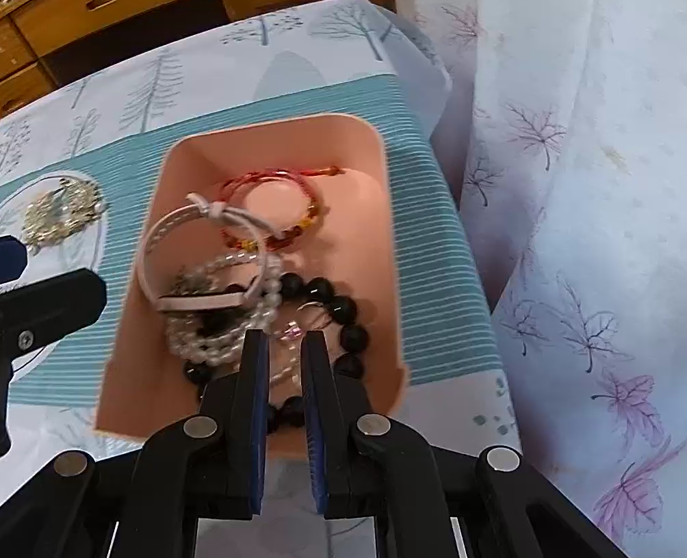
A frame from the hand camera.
Question: From the camera, how far is the spot at pixel (152, 373) (mm)? Answer in JSON.
Answer: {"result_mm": 192}

Question: Depth to the spot at pixel (317, 420), please. (Unit: mm) Answer in JSON.
Answer: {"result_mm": 87}

Question: Estimate the true distance between the spot at pixel (192, 43) and the spot at pixel (486, 89). (Unit: mm) Answer in JSON.
Answer: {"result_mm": 321}

Question: whats closer to the camera the spot at pixel (486, 89) or the spot at pixel (164, 94)
Answer in JSON.
Answer: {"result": "spot at pixel (164, 94)"}

Question: What distance separates the spot at pixel (192, 43) from the camera (mm)? Answer in JSON.
Answer: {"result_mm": 377}

Question: Find the depth of the spot at pixel (29, 204). (Unit: mm) Answer in JSON.
Answer: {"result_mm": 300}

Question: Work out how far the spot at pixel (111, 249) is from the camera's viewpoint. (Unit: mm) Answer in JSON.
Answer: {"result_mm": 259}

